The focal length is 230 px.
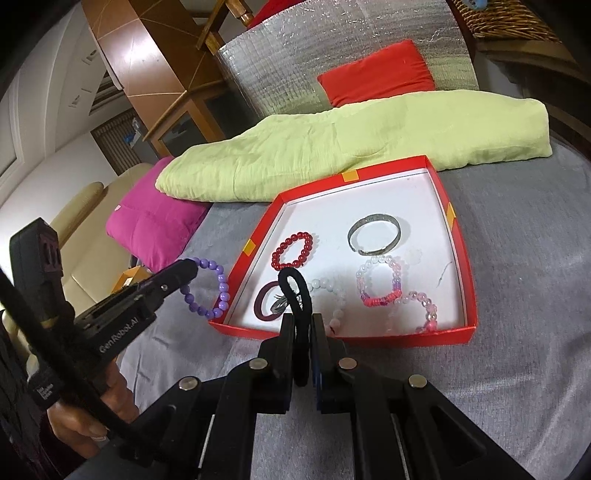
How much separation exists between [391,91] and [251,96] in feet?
2.00

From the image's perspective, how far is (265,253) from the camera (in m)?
0.33

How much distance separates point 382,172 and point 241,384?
0.34m

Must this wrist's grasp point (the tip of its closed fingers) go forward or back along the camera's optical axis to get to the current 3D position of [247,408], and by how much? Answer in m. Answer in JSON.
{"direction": "back", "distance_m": 0.076}

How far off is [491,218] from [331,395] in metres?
0.26

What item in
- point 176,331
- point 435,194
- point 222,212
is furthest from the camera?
point 222,212

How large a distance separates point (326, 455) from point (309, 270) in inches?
7.57

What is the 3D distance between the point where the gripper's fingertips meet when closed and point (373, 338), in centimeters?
5.8

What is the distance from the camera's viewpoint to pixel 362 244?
0.816ft

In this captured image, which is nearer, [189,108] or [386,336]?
[386,336]

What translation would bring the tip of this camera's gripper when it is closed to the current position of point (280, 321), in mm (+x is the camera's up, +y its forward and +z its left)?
(-26, 99, 21)

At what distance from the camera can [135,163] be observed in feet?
11.07

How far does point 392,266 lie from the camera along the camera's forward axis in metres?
0.21

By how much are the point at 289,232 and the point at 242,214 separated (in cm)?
18.2

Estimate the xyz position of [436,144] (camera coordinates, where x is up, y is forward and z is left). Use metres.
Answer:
(0.177, 0.269, -0.209)

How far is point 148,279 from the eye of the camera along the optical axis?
15.7 cm

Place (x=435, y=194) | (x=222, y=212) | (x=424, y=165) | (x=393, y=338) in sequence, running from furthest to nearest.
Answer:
(x=222, y=212), (x=424, y=165), (x=435, y=194), (x=393, y=338)

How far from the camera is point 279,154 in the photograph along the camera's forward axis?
0.40 meters

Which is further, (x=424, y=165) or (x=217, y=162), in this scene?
(x=217, y=162)

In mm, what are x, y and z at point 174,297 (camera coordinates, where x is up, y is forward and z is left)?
(-72, 387, 242)

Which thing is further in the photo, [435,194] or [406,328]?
[435,194]

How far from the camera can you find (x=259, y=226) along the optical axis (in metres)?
0.35

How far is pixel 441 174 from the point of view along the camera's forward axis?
0.28m

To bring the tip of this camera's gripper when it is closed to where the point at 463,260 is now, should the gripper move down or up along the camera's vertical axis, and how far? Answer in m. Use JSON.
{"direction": "up", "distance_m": 0.036}

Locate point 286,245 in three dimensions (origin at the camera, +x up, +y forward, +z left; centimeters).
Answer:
(2.0, 31.3, 1.8)

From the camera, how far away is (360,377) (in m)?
0.07

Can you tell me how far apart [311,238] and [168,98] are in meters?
0.99
